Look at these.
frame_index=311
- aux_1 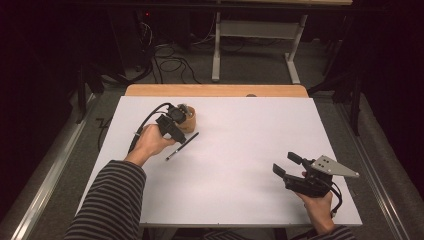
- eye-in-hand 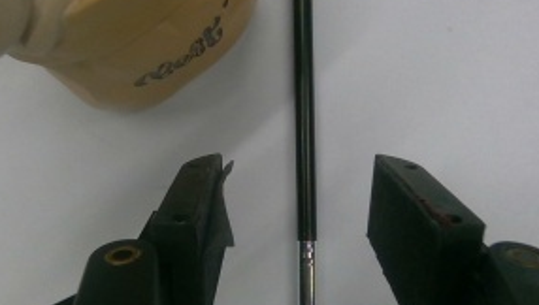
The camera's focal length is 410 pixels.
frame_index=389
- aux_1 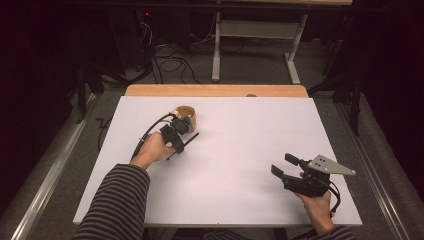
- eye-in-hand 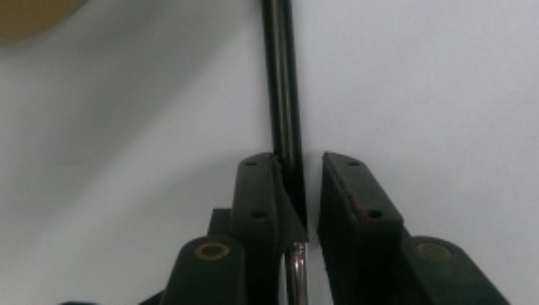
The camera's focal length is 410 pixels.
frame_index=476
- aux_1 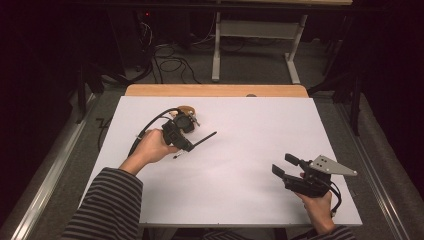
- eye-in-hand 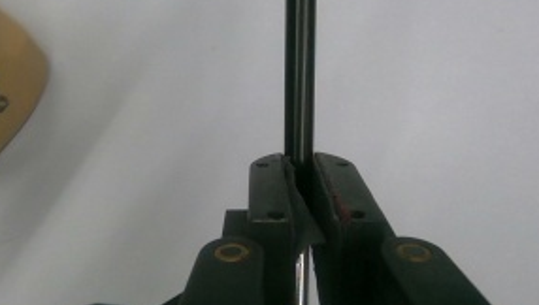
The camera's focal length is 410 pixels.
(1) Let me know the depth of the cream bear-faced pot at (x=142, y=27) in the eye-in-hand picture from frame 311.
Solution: Looks like 0.100 m.
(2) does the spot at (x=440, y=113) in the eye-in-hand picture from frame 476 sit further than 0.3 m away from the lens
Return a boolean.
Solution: False
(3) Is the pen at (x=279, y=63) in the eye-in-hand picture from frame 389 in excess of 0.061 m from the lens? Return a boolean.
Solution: True
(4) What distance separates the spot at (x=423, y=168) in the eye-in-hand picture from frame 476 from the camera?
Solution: About 0.188 m from the camera.
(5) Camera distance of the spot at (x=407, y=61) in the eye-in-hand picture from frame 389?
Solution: The camera is 0.103 m from the spot at (x=407, y=61) in the eye-in-hand picture from frame 389.
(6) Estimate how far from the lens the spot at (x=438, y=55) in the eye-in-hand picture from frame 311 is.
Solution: Around 0.156 m.
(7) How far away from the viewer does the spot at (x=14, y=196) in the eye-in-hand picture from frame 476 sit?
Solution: Depth: 0.175 m.
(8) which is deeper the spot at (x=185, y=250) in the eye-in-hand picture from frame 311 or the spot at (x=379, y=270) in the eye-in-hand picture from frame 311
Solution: That's the spot at (x=379, y=270) in the eye-in-hand picture from frame 311.
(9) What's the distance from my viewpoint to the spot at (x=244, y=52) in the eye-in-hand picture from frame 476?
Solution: 0.188 m or so.
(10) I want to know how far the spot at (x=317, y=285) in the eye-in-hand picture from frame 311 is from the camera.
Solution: 0.155 m or so.
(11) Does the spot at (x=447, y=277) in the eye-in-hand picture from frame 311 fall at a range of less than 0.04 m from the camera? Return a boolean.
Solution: False
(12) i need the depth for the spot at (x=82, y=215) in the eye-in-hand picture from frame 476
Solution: Around 0.176 m.
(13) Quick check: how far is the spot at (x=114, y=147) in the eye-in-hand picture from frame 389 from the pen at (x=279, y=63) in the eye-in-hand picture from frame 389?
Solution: My estimate is 0.048 m.
